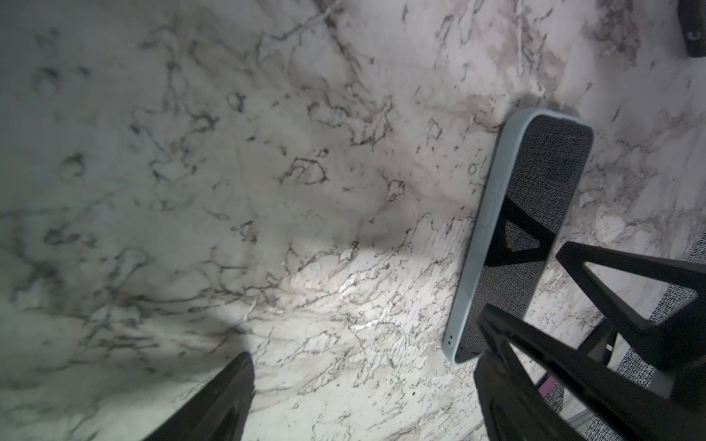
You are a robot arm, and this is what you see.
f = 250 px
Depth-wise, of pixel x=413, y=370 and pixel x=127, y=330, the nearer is pixel x=127, y=330.
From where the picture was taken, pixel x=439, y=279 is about 14.1 centimetres away.
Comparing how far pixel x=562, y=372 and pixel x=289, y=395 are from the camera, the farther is pixel x=289, y=395.
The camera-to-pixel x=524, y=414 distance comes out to 6.4 centimetres.
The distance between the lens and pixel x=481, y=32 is 10.0 centimetres.
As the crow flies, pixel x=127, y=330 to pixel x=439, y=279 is 13.4 centimetres.
